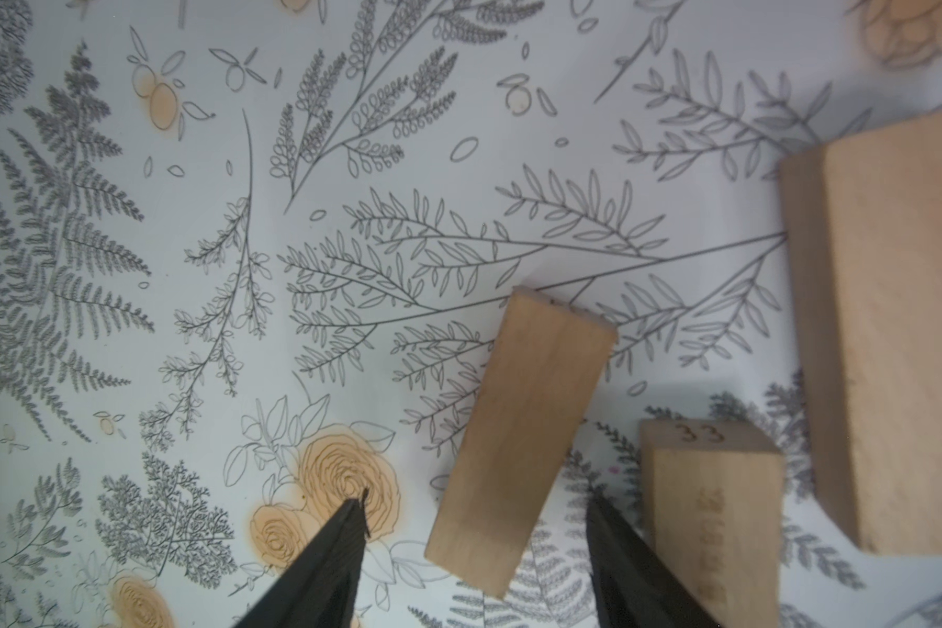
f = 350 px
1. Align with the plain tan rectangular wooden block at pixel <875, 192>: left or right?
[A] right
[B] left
A
